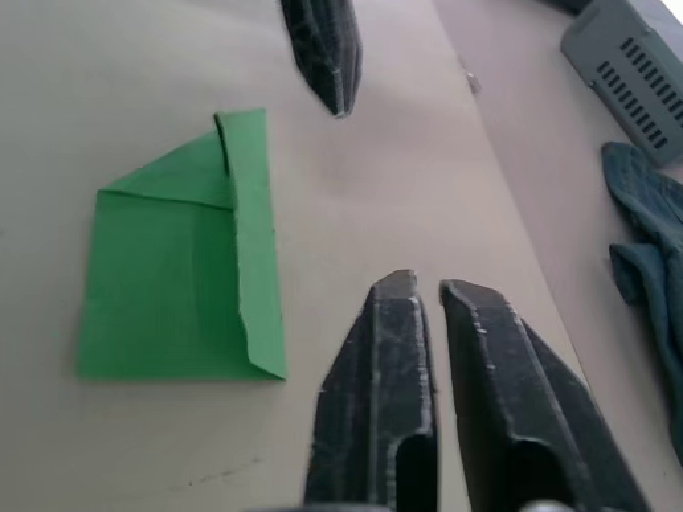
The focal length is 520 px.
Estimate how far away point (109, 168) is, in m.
0.205
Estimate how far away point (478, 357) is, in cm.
7.1
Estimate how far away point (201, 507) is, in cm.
16.1
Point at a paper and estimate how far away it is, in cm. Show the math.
Pixel: (172, 271)
Edges: (88, 253), (275, 243)
Size in the image = sqrt((275 - 88)**2 + (253 - 243)**2) = 187 px
True size ~ 7.0 cm
Distance from the camera = focal length * true size / size in the image = 520 * 7.0 / 187 = 19.5 cm
